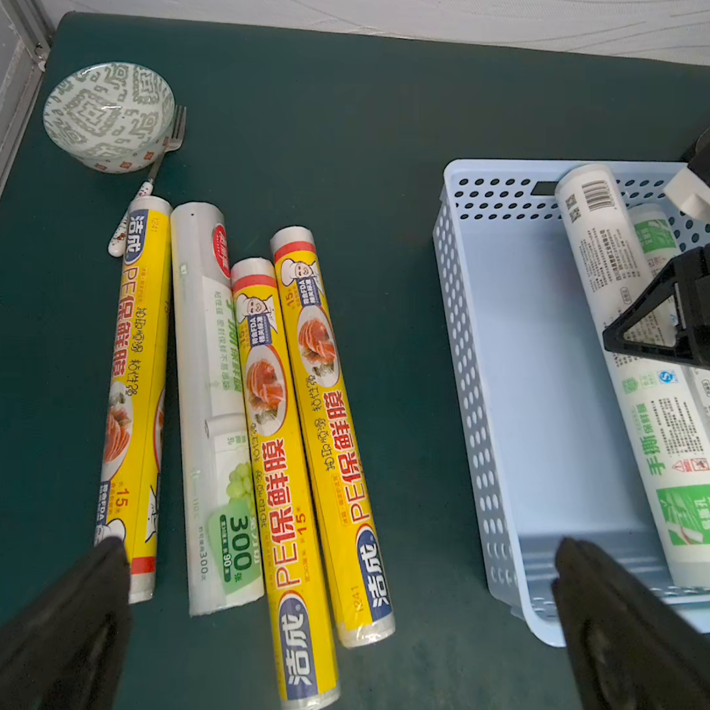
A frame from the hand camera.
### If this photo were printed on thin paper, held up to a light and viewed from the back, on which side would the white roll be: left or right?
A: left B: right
A

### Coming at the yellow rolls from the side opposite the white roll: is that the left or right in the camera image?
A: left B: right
A

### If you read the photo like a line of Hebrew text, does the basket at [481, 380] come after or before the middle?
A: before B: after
A

